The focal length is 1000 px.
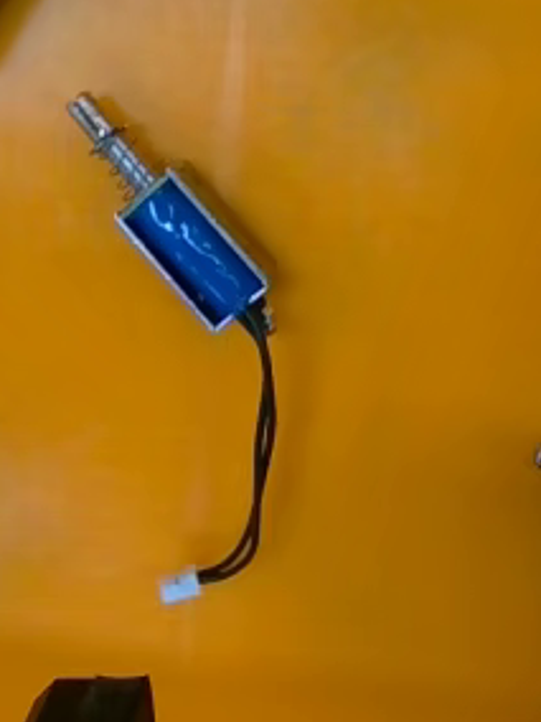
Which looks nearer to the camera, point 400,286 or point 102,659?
point 400,286

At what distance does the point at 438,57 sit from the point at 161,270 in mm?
68

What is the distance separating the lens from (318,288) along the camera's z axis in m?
0.205

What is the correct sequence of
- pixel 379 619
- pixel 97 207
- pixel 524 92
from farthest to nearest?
1. pixel 379 619
2. pixel 97 207
3. pixel 524 92

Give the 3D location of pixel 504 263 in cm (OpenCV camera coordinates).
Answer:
(4.7, -2.0, 19.7)

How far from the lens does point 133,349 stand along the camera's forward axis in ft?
0.706

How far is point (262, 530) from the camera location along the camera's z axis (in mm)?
224

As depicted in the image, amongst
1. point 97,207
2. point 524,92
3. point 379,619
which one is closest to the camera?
point 524,92

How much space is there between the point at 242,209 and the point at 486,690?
0.120 meters

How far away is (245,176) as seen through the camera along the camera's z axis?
200 mm

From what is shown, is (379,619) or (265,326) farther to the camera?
(379,619)

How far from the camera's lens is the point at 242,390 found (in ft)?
0.704

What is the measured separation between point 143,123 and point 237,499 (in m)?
0.083

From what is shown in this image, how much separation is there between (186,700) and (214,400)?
73 millimetres

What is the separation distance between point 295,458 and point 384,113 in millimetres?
76

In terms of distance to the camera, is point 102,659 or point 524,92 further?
point 102,659

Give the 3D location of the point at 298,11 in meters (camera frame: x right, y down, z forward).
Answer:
(0.005, -0.068, 0.188)

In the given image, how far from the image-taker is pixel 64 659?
0.794ft

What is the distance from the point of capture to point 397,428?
0.212 m

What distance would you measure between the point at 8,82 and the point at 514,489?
0.438 feet

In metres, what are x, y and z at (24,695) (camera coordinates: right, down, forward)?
(-0.056, 0.076, 0.247)

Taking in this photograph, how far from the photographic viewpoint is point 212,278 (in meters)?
0.194

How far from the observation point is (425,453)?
0.698 ft
